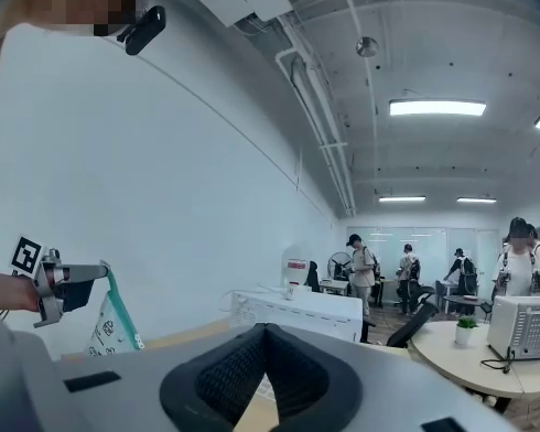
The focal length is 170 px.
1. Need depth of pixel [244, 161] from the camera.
Around 1.40 m.
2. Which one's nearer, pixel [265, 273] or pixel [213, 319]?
It's pixel [213, 319].
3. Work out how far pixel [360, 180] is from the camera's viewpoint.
Roughly 4.58 m.
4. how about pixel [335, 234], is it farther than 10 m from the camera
nope
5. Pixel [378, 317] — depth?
About 2.94 m.
